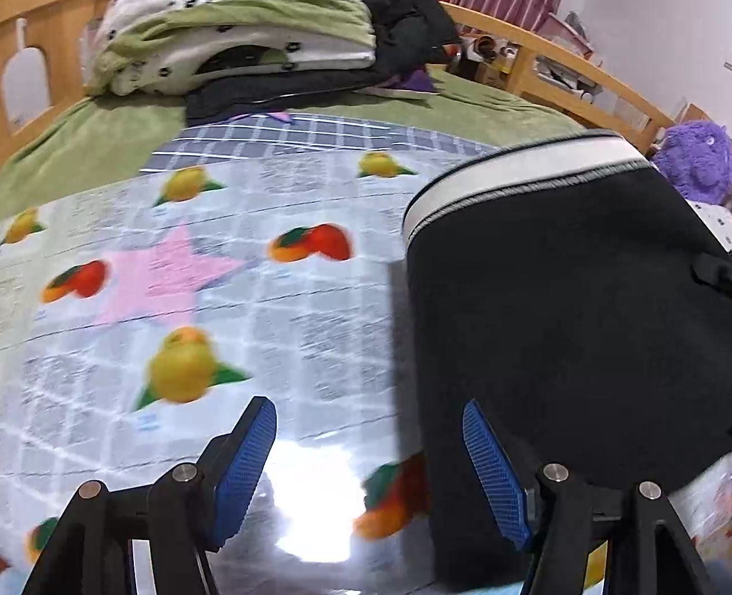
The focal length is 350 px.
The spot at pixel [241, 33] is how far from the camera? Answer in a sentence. From the lens, the spot at pixel [241, 33] is about 44.4 centimetres away.
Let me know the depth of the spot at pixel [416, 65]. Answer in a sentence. The spot at pixel [416, 65] is at a depth of 63.4 centimetres.
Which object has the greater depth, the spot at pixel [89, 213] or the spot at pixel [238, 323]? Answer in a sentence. Depth comparison of the spot at pixel [89, 213] and the spot at pixel [238, 323]: the farther is the spot at pixel [89, 213].
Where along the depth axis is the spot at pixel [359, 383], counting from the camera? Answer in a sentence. The camera sees the spot at pixel [359, 383] at a depth of 24.5 centimetres.
